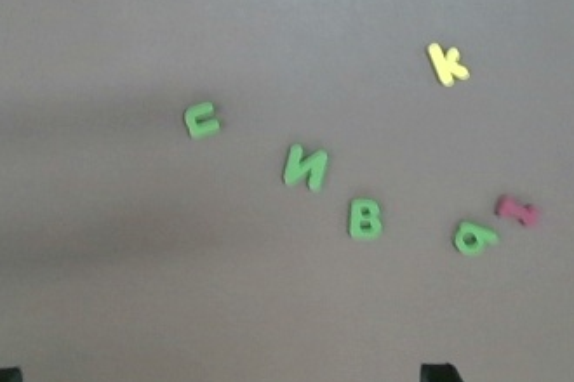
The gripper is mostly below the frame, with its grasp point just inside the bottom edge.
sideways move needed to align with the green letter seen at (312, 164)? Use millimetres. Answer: right: 50 mm
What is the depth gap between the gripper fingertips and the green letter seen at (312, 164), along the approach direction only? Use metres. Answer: 0.376 m
